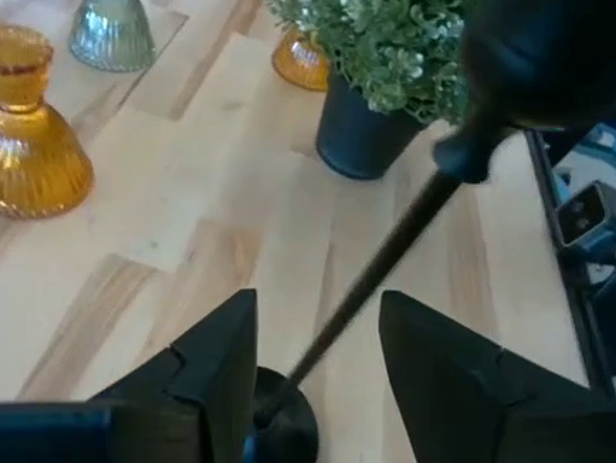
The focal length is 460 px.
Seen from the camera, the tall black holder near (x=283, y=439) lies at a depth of 22 centimetres.
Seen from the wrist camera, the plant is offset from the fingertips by 4 centimetres to the right.
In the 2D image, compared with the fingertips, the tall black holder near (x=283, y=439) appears lower.
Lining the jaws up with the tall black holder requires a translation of 1 centimetre to the left and 11 centimetres down.
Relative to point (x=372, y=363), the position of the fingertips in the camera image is higher.
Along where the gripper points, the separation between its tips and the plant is 15 centimetres.
